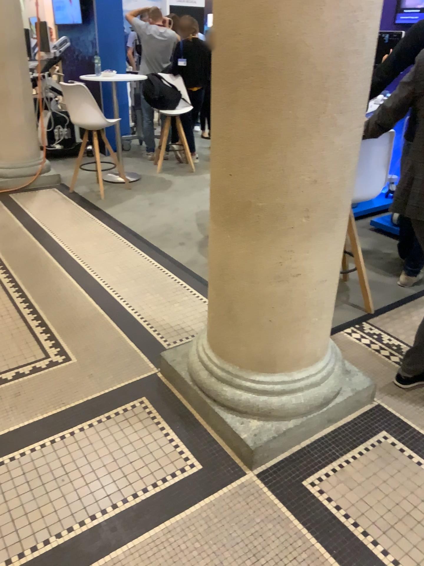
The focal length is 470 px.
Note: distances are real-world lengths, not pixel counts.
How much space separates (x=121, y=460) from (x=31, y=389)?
0.63m

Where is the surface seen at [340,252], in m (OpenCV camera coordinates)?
(0.47, -0.11, 1.74)

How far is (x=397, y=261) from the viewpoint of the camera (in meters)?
3.36

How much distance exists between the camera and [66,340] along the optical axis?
8.32 feet

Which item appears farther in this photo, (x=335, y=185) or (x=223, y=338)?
(x=223, y=338)

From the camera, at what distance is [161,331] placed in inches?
104

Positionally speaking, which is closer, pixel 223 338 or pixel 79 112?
pixel 223 338

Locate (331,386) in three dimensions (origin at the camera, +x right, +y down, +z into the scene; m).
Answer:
(0.50, 0.44, 1.98)

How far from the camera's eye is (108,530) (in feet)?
5.17

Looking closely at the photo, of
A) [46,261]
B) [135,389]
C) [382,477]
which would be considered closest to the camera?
[382,477]

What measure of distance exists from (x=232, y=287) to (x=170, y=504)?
802mm

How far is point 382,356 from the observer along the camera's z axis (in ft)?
8.07

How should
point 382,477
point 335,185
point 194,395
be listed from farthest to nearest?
point 194,395 → point 382,477 → point 335,185

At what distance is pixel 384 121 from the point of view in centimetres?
200

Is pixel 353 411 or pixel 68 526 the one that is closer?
pixel 68 526

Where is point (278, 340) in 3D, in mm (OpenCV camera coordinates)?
(251, 227, 1816)

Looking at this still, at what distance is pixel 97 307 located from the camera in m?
2.86

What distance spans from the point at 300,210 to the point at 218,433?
3.18ft

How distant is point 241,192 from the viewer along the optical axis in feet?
5.27

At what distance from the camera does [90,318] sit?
2.74 meters

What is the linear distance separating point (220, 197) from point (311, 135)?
1.25 feet

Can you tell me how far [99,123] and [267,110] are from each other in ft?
11.5

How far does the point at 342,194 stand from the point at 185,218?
2.72m
